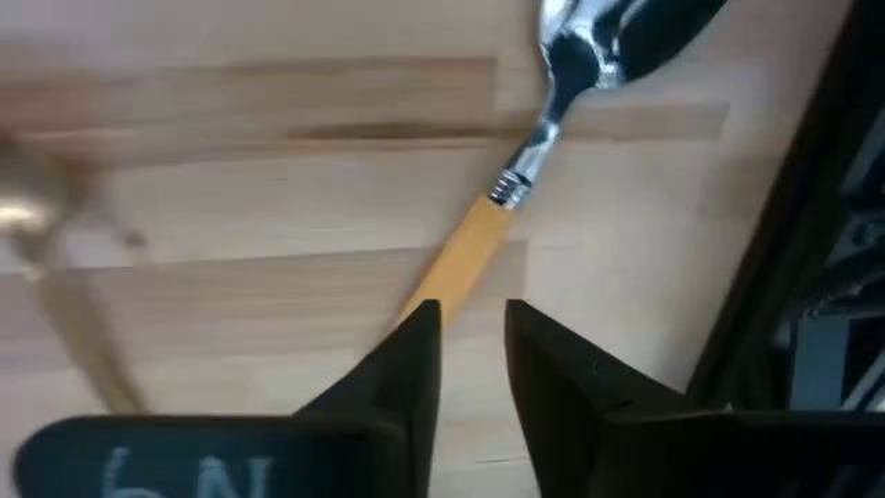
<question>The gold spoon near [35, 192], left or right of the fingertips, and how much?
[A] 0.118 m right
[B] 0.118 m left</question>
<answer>[B] 0.118 m left</answer>
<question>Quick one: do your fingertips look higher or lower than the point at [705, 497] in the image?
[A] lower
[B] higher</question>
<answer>[B] higher</answer>
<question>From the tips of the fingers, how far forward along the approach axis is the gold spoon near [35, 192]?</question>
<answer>0.020 m.</answer>
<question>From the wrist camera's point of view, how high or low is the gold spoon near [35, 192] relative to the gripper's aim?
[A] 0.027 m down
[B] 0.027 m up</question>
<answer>[B] 0.027 m up</answer>
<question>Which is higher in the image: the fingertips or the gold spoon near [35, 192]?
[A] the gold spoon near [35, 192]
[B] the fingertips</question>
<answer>[A] the gold spoon near [35, 192]</answer>
